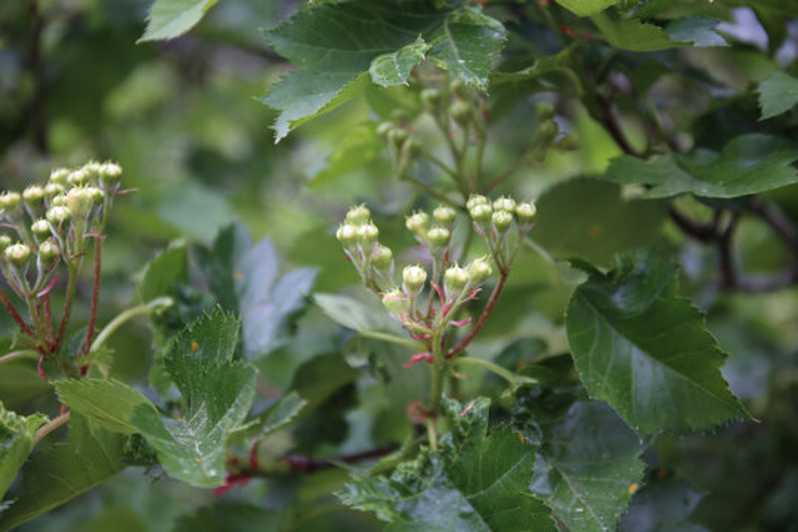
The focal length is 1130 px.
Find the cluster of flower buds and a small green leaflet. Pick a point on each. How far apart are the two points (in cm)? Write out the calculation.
Cluster of flower buds: at (415, 281), depth ≈ 25.7 cm
Small green leaflet: at (648, 349), depth ≈ 27.7 cm
Difference across the image ≈ 6.0 cm
Depth difference = 27.7 − 25.7 = 2.0 cm
Straight-line distance = √(difference across the image² + depth difference²) = √(6.0² + 2.0²) = 6.3 cm
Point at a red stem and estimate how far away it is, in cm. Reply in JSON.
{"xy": [481, 318], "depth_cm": 26.6}
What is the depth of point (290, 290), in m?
0.331
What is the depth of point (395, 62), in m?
0.267
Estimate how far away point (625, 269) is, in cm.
28.7
